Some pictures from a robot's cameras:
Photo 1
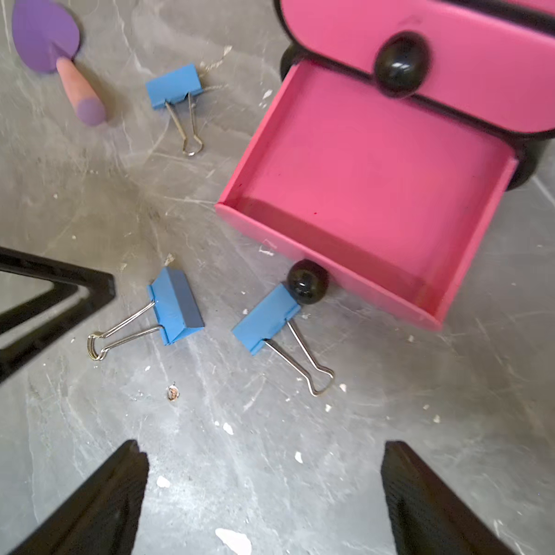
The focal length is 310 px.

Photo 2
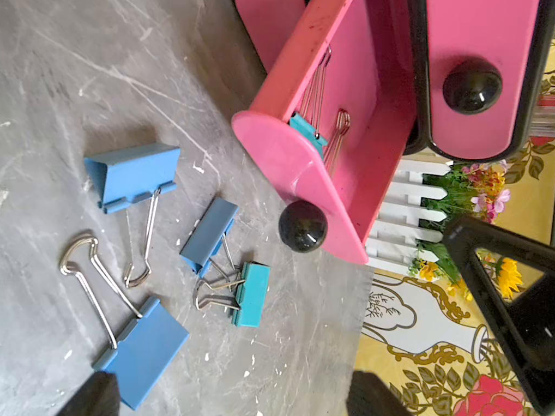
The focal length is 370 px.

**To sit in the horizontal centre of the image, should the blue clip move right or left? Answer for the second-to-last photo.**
right

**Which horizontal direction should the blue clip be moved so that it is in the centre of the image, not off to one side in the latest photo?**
right

